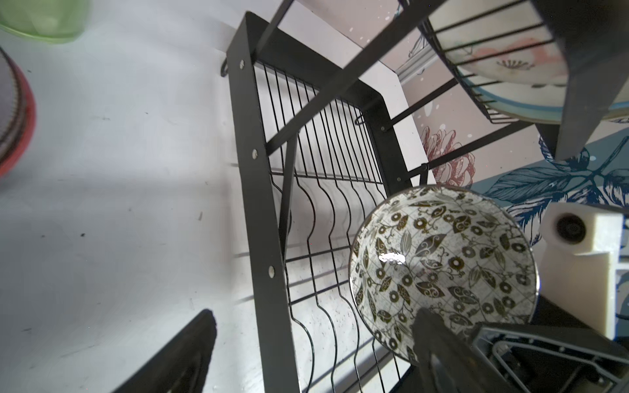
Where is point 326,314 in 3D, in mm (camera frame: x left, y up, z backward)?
(-15, -131, -252)

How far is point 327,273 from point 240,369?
12.3 centimetres

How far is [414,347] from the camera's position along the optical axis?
9.3 centimetres

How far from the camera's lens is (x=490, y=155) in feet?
2.06

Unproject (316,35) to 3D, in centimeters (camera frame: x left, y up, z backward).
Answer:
(-0.7, 31.0, -47.0)

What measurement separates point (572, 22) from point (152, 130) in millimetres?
263

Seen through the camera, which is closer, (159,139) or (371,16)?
(159,139)

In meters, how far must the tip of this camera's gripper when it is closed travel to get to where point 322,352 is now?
0.18

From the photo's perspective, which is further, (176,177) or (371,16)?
(371,16)

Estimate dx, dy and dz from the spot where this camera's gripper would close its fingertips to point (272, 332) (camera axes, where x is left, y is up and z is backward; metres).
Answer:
(0.029, -0.044, -0.065)

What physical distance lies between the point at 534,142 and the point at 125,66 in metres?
0.81

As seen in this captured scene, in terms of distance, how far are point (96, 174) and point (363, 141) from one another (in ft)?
1.27

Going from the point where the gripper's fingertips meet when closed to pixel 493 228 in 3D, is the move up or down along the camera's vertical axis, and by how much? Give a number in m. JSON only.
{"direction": "up", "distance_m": 0.027}

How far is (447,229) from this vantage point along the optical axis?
0.17m

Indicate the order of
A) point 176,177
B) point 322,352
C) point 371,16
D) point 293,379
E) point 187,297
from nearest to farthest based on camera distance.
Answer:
point 293,379 < point 187,297 < point 176,177 < point 322,352 < point 371,16

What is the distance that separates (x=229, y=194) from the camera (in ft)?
0.76

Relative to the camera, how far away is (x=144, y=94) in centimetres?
20.8

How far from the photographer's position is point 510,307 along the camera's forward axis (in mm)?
148

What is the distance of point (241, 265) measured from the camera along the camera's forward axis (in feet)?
0.71

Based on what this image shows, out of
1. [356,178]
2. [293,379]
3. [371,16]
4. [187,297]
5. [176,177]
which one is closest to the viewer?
[293,379]

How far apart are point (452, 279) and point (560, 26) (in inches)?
6.25

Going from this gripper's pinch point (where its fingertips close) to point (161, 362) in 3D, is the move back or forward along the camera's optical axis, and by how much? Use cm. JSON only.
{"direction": "back", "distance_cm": 2.7}

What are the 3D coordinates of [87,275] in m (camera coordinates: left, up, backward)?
(0.151, -0.053, -0.148)

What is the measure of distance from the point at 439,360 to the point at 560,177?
71.1 centimetres

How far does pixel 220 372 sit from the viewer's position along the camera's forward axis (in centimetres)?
17.8

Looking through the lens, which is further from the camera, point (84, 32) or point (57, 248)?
point (84, 32)

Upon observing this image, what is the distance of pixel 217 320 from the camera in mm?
189
